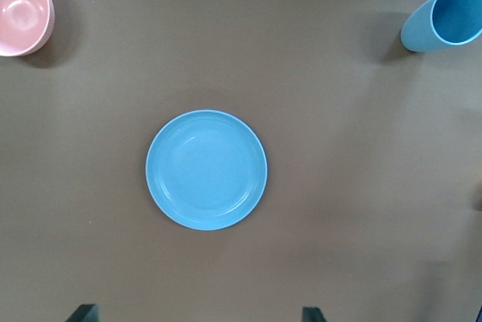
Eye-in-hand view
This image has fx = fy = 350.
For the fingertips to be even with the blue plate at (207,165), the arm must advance 430 mm.
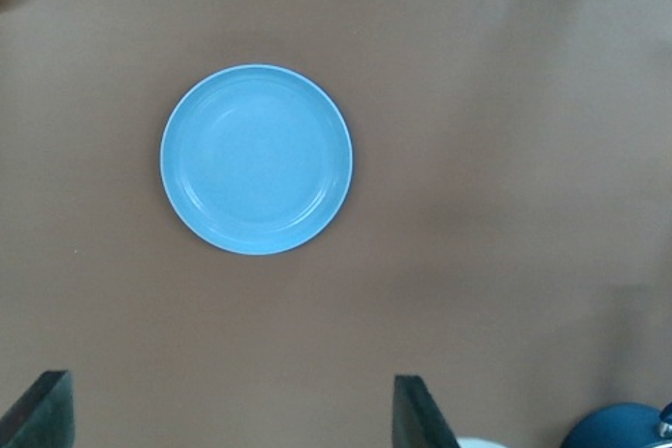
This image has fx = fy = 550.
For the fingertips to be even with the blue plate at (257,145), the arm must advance 427 mm.
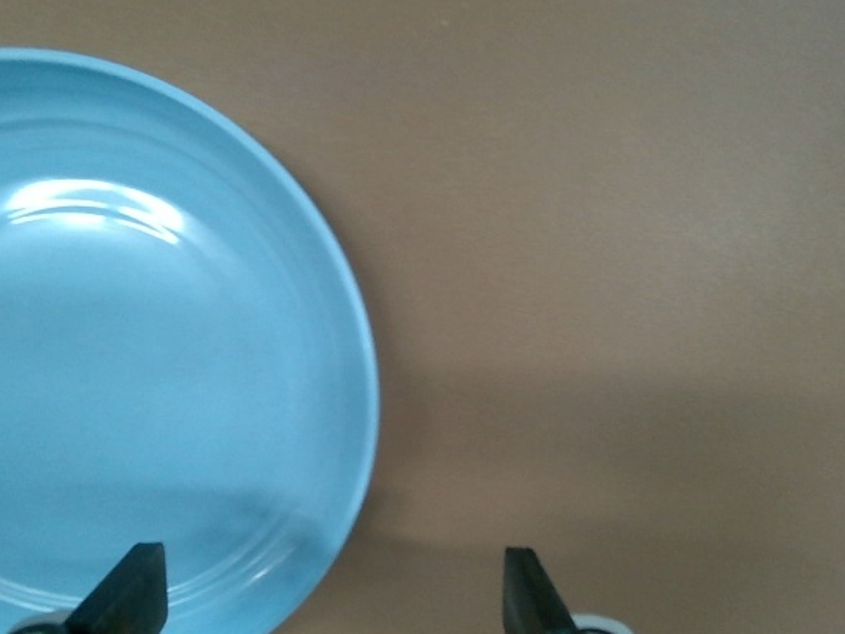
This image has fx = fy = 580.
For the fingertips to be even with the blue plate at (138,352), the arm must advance 32 mm.
